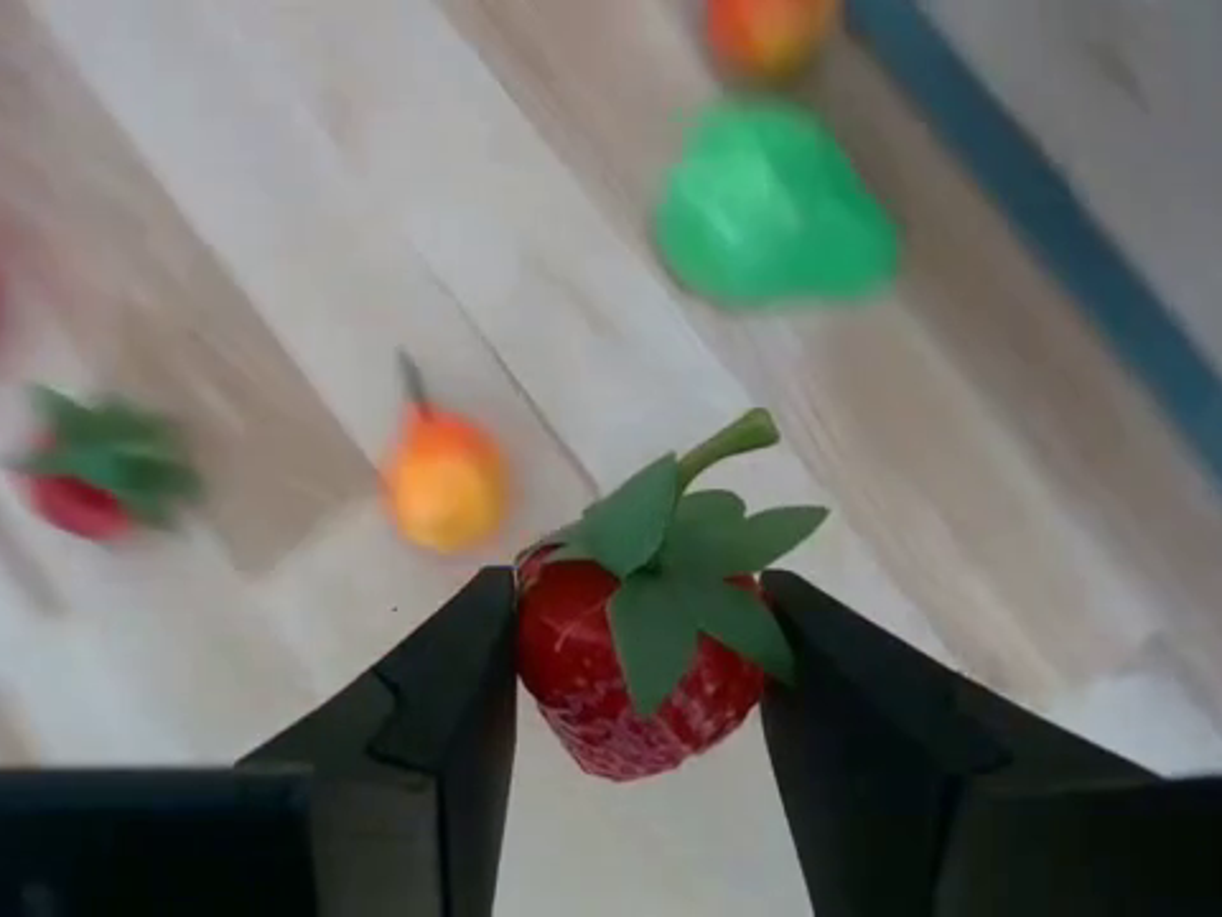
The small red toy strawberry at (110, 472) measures 3.9 centimeters across.
